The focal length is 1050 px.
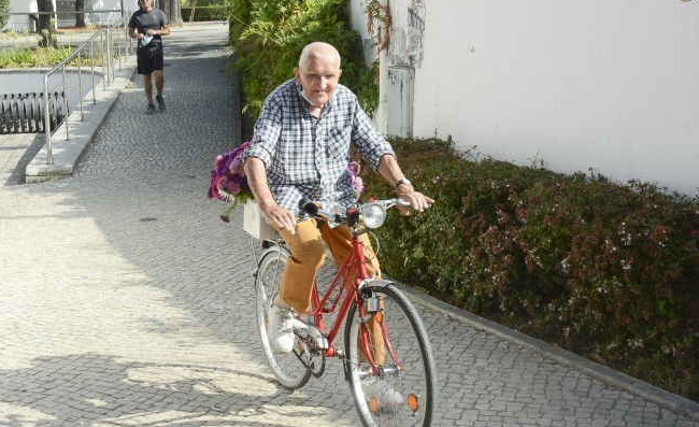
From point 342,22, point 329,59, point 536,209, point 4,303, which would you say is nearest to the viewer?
point 329,59

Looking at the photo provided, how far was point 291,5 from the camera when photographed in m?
13.3

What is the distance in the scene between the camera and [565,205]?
233 inches

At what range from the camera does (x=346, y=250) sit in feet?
16.8

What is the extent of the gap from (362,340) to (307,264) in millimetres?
515

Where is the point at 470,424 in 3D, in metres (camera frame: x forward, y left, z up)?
(5.00, -0.58, -1.01)

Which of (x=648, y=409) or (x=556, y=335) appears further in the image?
(x=556, y=335)

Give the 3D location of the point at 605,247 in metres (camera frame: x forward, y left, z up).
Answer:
(5.40, -1.32, -0.18)

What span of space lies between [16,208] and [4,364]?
16.6ft

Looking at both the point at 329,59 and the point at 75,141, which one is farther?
the point at 75,141

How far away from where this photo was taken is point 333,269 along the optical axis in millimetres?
7333

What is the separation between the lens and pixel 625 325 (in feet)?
18.1

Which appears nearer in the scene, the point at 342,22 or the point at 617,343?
the point at 617,343

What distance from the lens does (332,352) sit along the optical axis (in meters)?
5.01

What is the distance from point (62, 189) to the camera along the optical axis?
11687 mm

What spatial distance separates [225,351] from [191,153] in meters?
7.79

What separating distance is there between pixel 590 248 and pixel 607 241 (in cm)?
15

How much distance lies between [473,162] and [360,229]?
10.3 feet

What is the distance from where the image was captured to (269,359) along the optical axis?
18.7ft

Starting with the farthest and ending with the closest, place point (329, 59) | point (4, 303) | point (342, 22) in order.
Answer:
1. point (342, 22)
2. point (4, 303)
3. point (329, 59)

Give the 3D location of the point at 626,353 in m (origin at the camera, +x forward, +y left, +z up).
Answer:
(5.56, -1.47, -0.74)

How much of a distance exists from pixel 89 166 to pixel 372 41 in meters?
4.07

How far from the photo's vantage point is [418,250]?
280 inches
